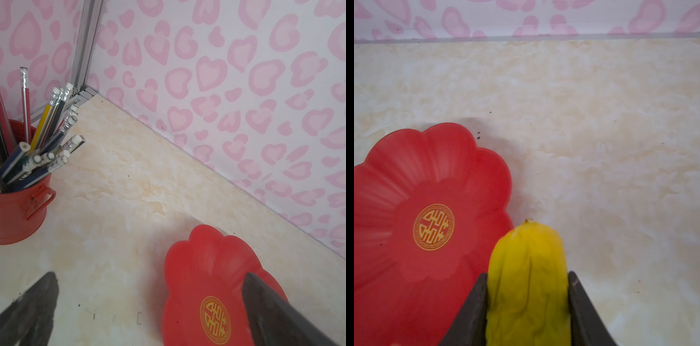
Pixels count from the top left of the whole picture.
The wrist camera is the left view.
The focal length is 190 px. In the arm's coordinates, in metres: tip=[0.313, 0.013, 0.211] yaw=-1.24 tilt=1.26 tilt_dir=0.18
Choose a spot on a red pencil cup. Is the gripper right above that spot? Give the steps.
Red pencil cup: at (4, 215)
Where the gripper would land: (69, 335)
Error right in the image ≈ -0.100 m
Error up in the image ≈ 0.081 m
Image right, in the arm's axes = (cos(yaw), sin(yaw)) = (cos(-1.24), sin(-1.24)) = (0.325, -0.946)
Image up, in the arm's axes = (-sin(yaw), cos(yaw)) = (0.946, 0.325)
Move = error right × image right + error up × image up = -0.100 × (0.325, -0.946) + 0.081 × (0.946, 0.325) = (0.044, 0.121) m
Goal = tip + move = (0.313, 0.013) + (0.044, 0.121) = (0.357, 0.134) m
Length of the move = √(0.044² + 0.121²) = 0.129 m
Lined up (within 0.02 m)? 0.129 ≥ 0.02, so no
